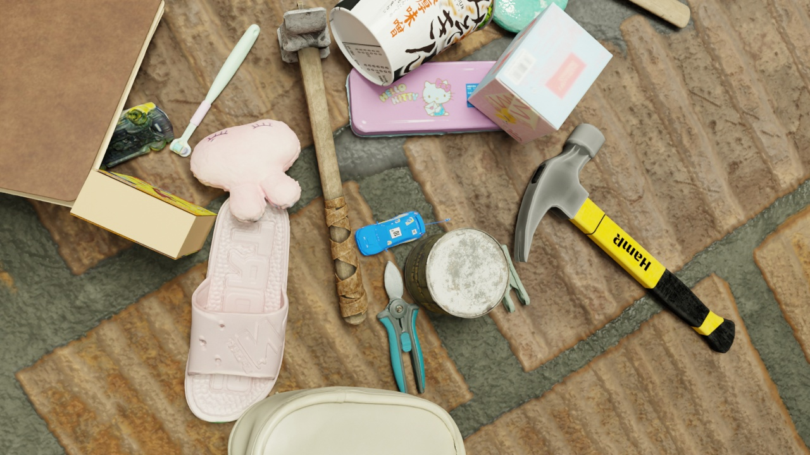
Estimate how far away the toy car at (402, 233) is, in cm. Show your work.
Edges: (359, 251), (449, 219)
Real size ≈ 10.0 cm
Apparent size = √((449 − 359)² + (251 − 219)²) = 96 px
Focal length ≈ 580 px
Distance from the camera = focal length × real size / apparent size = 580 × 10.0 / 96 = 60.4 cm
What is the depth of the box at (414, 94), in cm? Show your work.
Edges: (347, 77), (492, 66)
Real size ≈ 15.7 cm
Apparent size = √((492 − 347)² + (77 − 66)²) = 145 px
Distance from the camera = focal length × real size / apparent size = 580 × 15.7 / 145 = 62.8 cm
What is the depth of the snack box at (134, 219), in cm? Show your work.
Edges: (82, 186), (204, 240)
Real size ≈ 12.3 cm
Apparent size = √((204 − 82)² + (240 − 186)²) = 133 px
Distance from the camera = focal length × real size / apparent size = 580 × 12.3 / 133 = 53.6 cm
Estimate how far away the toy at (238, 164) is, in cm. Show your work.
Edges: (190, 155), (299, 155)
Real size ≈ 10.7 cm
Apparent size = 299 − 190 = 109 px
Distance from the camera = focal length × real size / apparent size = 580 × 10.7 / 109 = 56.9 cm
